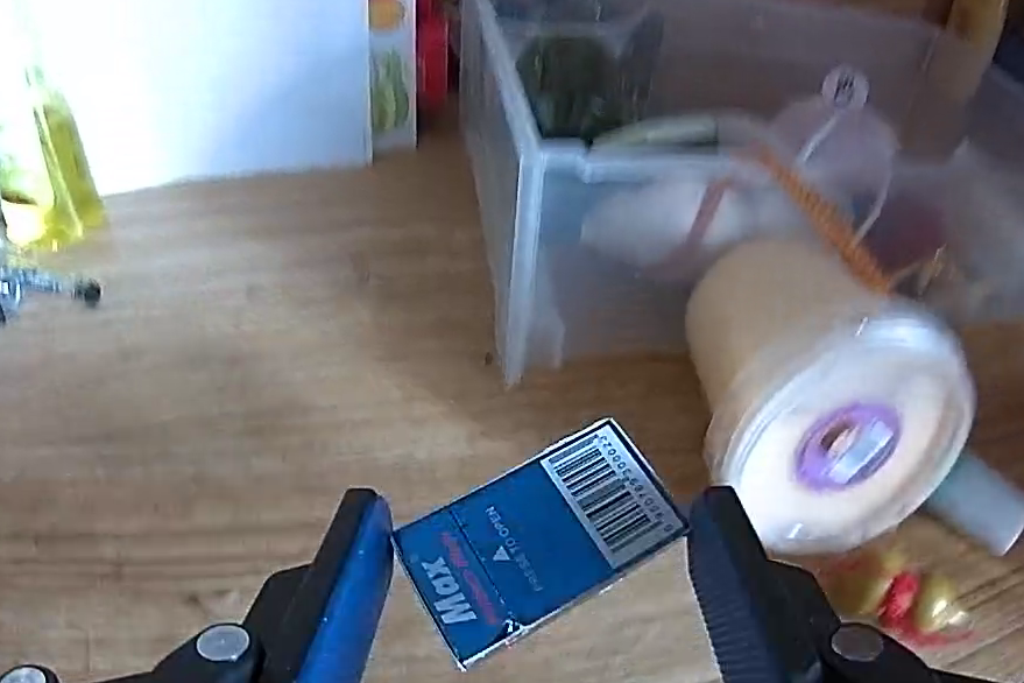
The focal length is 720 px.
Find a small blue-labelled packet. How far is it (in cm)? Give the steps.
Location: (578, 515)
Opposite edges: (424, 603), (652, 470)
Size in pixels = sqrt((652 - 424)**2 + (603 - 470)**2) = 264 px
True size ~ 4.6 cm
Distance from the camera = focal length * true size / size in pixels = 720 * 4.6 / 264 = 12.5 cm
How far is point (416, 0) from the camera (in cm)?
27.4
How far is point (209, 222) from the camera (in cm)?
26.2
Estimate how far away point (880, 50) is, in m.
0.324
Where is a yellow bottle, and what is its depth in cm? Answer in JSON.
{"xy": [34, 152], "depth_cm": 21.5}
